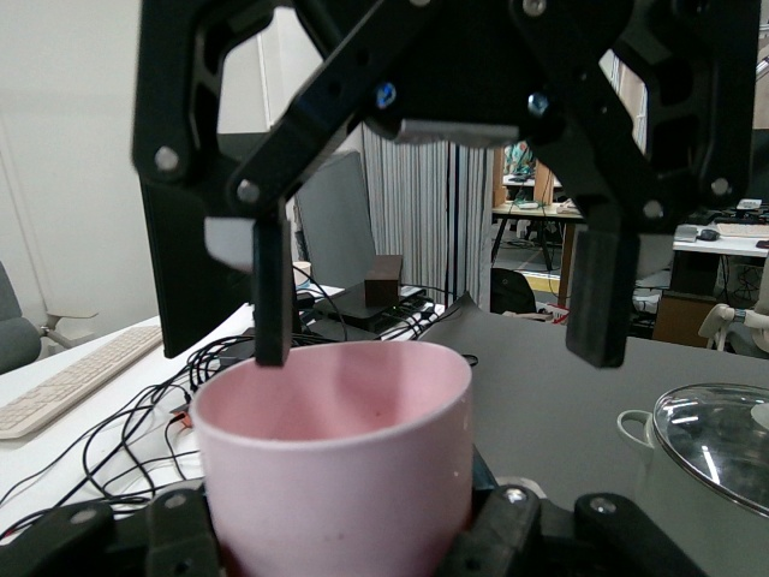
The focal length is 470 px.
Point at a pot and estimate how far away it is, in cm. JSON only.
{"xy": [701, 447], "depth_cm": 46.4}
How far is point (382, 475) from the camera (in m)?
0.09
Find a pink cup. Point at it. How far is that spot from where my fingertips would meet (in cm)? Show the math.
Where the fingertips would meet: at (359, 469), depth ≈ 16.4 cm
Pink cup: at (338, 451), depth ≈ 8.3 cm
Ahead = object depth − fingertip depth = 8.3 − 16.4 = -8.1 cm
Right of the fingertips ≈ 0.1 cm
Down from the fingertips ≈ -3.4 cm
Straight-line distance = √(ahead² + right² + down²) = √((-8.1)² + 0.1² + (-3.4)²) = 8.8 cm
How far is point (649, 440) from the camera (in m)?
0.51
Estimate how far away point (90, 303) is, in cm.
214.2
